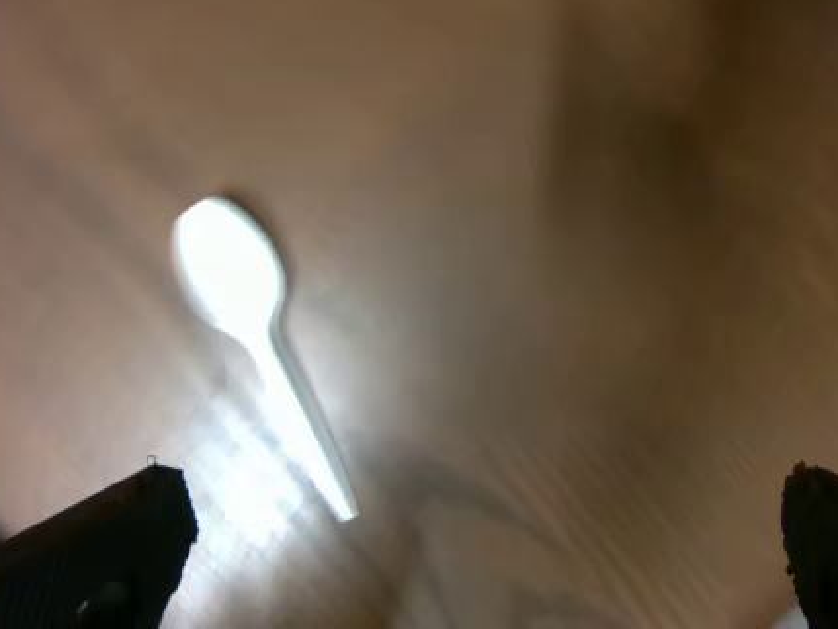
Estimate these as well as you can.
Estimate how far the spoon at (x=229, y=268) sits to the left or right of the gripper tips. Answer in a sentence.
I need to move sideways to line up with the spoon, and the move is 11.6cm to the left.
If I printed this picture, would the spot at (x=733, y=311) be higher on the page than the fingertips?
Yes.
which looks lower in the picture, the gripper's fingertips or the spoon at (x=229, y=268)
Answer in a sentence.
In the picture, the gripper's fingertips appear lower than the spoon at (x=229, y=268).
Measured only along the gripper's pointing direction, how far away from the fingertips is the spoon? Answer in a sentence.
Looking down the gripper's axis, the fingertips are behind the spoon by 19.5cm.
